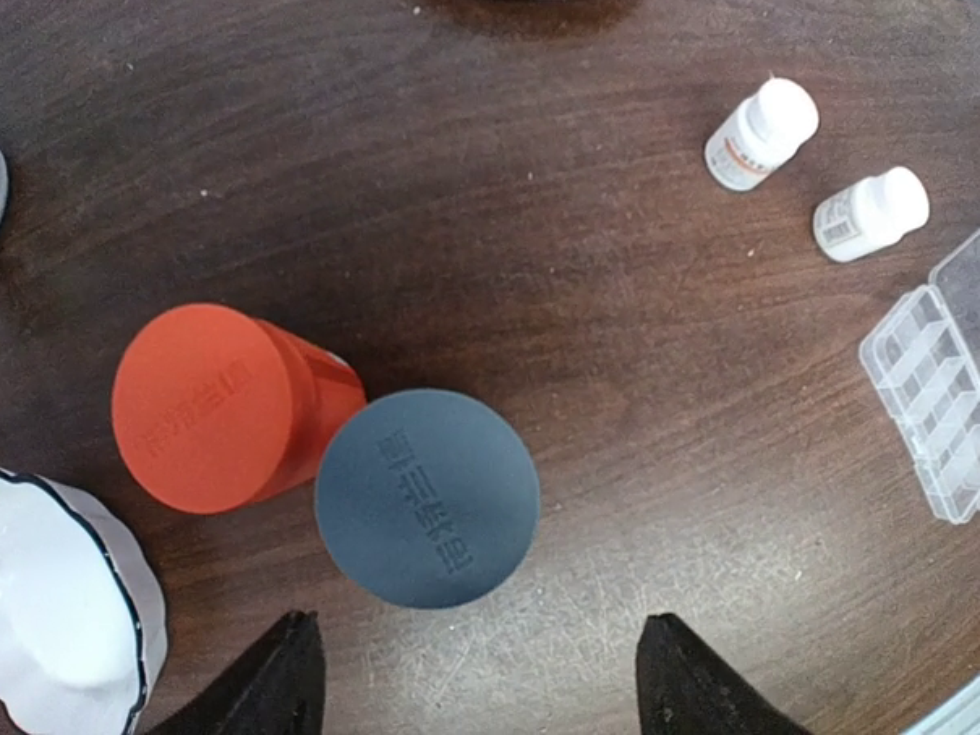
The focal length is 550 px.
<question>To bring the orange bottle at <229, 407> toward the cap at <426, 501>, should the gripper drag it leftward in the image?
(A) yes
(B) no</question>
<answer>(B)</answer>
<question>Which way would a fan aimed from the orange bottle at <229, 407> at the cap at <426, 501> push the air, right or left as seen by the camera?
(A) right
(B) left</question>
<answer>(A)</answer>
